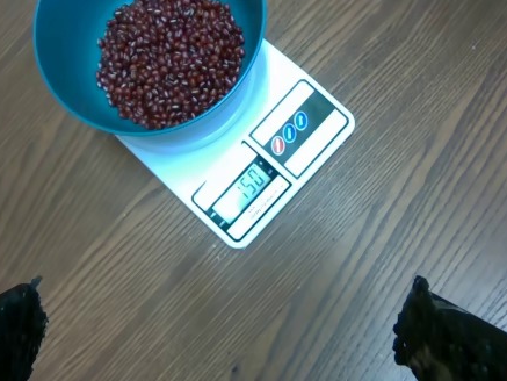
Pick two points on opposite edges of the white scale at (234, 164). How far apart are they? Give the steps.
Actual size ≈ 15.2 cm
Edges: (177, 196), (298, 68)
Apparent size = sqrt((298 - 177)^2 + (196 - 68)^2) = 176 px
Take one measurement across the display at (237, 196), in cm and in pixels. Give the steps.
Actual size ≈ 5.2 cm
Edges: (220, 215), (262, 171)
Apparent size = sqrt((262 - 220)^2 + (215 - 171)^2) = 61 px
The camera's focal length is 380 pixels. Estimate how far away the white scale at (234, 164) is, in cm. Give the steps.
Distance from the camera = focal length * actual size / apparent size = 380 * 15.2 / 176 = 32.8 cm
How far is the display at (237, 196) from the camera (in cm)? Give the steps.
Distance from the camera = focal length * actual size / apparent size = 380 * 5.2 / 61 = 32.4 cm
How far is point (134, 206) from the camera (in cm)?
34.8
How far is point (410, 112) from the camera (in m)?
0.328
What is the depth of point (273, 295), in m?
0.321
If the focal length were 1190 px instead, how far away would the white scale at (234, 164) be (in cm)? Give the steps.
Distance from the camera = focal length * actual size / apparent size = 1190 * 15.2 / 176 = 102.8 cm
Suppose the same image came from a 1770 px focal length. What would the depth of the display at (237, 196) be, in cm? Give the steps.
Distance from the camera = focal length * actual size / apparent size = 1770 * 5.2 / 61 = 150.9 cm
